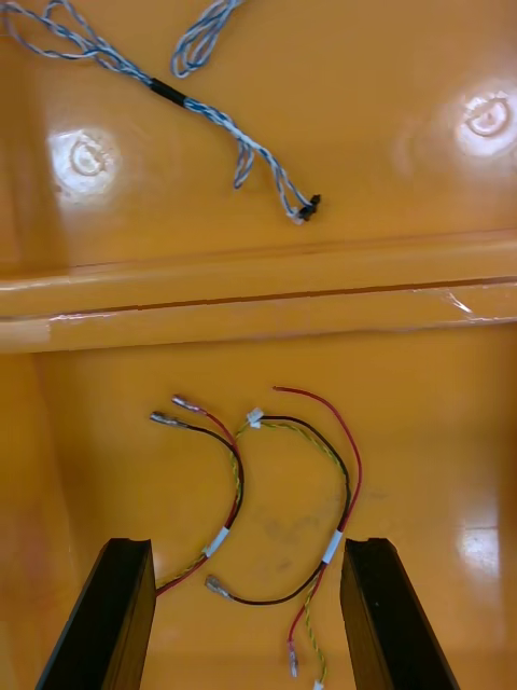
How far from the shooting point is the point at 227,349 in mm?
242

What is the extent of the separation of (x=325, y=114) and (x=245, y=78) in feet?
0.146

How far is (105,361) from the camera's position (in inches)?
9.76

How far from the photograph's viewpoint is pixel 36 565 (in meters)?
0.243

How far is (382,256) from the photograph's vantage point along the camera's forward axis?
0.548ft

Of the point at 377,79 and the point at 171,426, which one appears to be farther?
the point at 171,426

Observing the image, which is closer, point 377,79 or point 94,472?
point 377,79

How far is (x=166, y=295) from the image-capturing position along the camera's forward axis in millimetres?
175

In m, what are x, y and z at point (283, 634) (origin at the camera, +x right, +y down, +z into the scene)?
(0.023, 0.192, 0.280)

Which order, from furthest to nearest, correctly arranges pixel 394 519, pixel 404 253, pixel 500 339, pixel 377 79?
pixel 394 519 → pixel 500 339 → pixel 377 79 → pixel 404 253

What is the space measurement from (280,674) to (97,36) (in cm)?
39.8

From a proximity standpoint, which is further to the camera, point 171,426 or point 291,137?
point 171,426

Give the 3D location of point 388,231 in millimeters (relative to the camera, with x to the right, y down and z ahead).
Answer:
(74, -60, 224)

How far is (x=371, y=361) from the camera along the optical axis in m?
0.239

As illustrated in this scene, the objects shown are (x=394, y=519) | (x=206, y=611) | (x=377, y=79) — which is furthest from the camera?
(x=206, y=611)

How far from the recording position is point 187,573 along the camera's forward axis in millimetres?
271

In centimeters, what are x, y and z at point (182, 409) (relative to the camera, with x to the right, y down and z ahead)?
(-3.9, 3.8, 25.0)

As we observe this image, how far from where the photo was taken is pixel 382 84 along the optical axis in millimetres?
210

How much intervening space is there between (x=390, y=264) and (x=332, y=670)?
10.90 inches

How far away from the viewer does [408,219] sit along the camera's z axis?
0.223 meters

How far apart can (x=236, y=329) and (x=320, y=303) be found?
3.6 cm

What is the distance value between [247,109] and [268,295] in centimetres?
10.9

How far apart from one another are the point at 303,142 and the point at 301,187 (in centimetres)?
2.2
